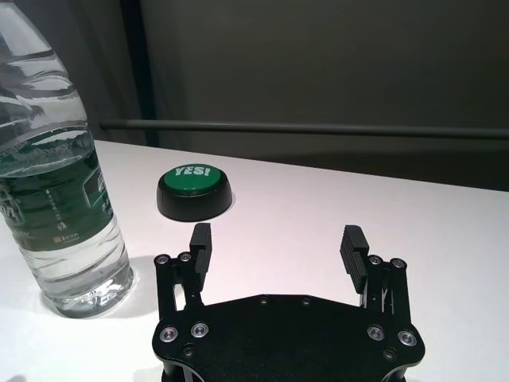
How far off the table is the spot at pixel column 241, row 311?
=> About 11.1 cm
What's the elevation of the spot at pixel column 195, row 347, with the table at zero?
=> About 11.1 cm
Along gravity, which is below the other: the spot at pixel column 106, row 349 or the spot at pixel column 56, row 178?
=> The spot at pixel column 106, row 349
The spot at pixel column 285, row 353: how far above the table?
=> About 11.1 cm
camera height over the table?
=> About 20.1 cm
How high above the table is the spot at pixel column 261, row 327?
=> About 11.1 cm
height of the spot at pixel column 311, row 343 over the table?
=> About 11.0 cm
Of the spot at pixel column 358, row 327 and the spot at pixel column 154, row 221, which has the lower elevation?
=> The spot at pixel column 154, row 221
